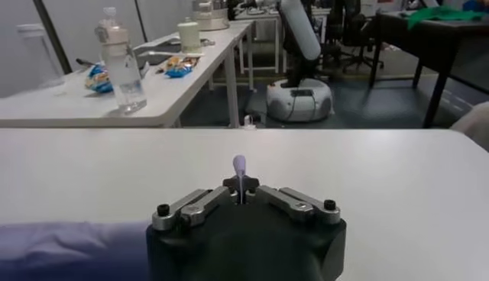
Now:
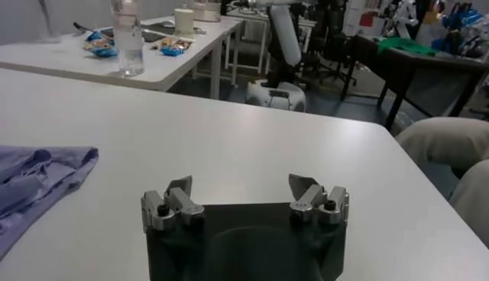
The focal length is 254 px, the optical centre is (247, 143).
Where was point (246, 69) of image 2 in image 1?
[263, 71]
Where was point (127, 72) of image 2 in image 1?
[128, 109]
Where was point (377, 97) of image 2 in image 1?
[410, 77]
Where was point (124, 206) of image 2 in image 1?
out of view
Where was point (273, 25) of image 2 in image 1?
[285, 20]
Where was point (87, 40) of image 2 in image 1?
[89, 76]
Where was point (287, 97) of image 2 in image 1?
[311, 95]
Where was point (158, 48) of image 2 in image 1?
[164, 71]
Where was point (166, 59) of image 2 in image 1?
[173, 82]
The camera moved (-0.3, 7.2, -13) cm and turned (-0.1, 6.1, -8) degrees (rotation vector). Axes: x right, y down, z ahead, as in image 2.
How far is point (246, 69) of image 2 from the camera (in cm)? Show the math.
Same point in image 1: (263, 71)
Lens distortion: small
Corrected for the turn = (263, 71) rotated by (0.1, -6.1, 8) degrees = (246, 72)
Shift in y = 72 - 69 = 3 px, too small to triangulate
Estimated depth ~ 375.0 cm
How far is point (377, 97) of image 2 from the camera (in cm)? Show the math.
Same point in image 1: (410, 77)
Lens distortion: small
Corrected for the turn = (410, 77) rotated by (0.1, -6.1, 8) degrees = (381, 101)
Shift in x = 381 - 377 = 4 px, too small to triangulate
Estimated depth ~ 327.9 cm
